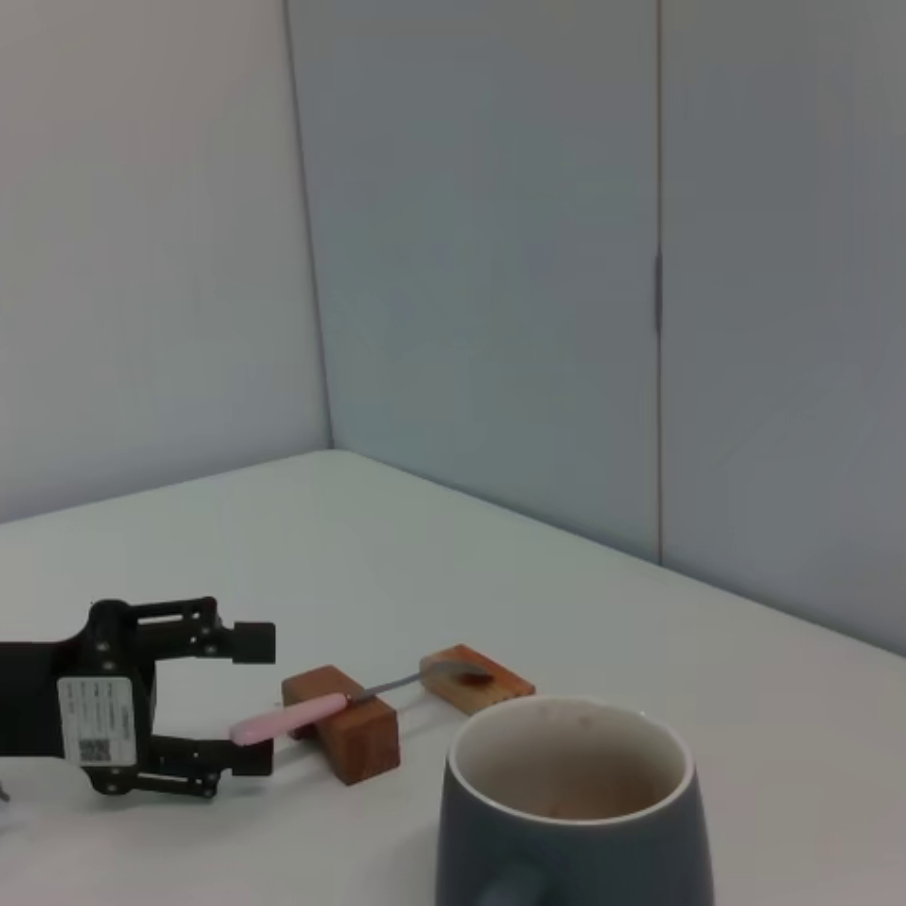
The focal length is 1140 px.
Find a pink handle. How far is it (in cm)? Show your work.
Pixel: (268, 725)
Edges: (231, 738), (345, 700)
Size in pixels = √((345 − 231)² + (738 − 700)²) = 120 px
Real size ≈ 5.8 cm
Depth = focal length × real size / size in pixels = 1140 × 5.8 / 120 = 55.1 cm
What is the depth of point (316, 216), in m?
1.02
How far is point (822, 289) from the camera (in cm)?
59.7
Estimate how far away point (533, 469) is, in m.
0.84
